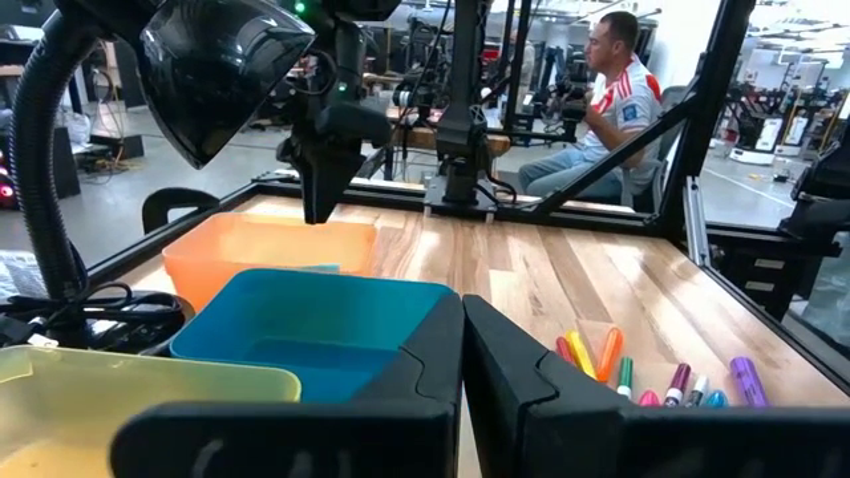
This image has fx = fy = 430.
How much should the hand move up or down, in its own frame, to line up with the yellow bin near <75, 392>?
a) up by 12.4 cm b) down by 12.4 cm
b

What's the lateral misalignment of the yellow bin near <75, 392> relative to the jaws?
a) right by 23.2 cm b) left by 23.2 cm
b

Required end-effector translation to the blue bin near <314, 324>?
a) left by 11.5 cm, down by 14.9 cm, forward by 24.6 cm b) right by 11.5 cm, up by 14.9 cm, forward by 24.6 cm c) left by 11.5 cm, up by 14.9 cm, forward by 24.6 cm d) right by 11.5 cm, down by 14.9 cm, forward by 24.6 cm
a

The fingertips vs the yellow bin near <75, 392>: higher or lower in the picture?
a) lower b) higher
b

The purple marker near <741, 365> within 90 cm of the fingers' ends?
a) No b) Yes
b

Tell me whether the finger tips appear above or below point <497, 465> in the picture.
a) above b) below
a

